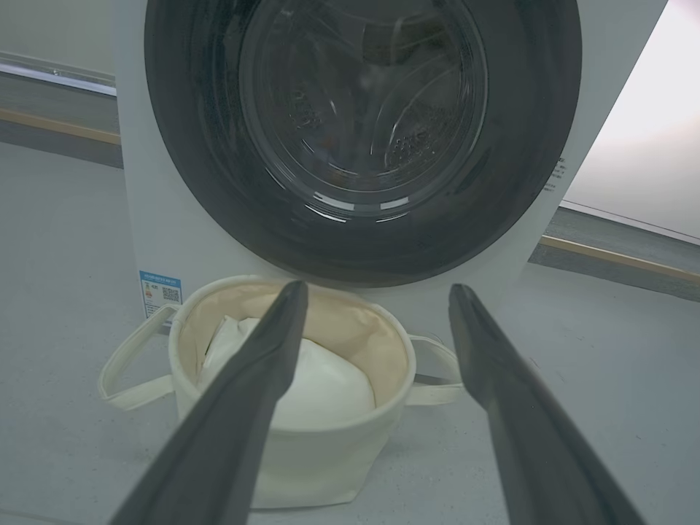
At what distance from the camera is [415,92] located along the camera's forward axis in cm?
44.6

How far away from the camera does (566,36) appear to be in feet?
1.12

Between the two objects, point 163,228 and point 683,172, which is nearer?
point 163,228

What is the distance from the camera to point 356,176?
520mm

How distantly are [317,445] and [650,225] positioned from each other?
69.66 inches

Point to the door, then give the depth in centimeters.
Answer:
[535,146], 41.1 centimeters

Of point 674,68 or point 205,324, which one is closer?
point 205,324

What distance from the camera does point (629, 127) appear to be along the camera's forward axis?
4.069ft

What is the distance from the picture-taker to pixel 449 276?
0.56 m

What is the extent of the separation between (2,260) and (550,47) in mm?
1074

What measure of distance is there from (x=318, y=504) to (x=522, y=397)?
1.727 ft

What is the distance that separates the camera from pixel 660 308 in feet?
3.76

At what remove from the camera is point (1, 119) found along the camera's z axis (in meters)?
1.20

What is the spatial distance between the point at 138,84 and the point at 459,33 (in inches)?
15.08

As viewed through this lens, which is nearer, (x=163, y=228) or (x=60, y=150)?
(x=163, y=228)

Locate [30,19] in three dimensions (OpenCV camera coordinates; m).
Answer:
(-1.041, -0.793, 1.175)

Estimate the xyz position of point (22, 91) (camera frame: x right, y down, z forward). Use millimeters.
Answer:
(-1075, -563, 1210)

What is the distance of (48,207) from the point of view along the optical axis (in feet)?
3.25
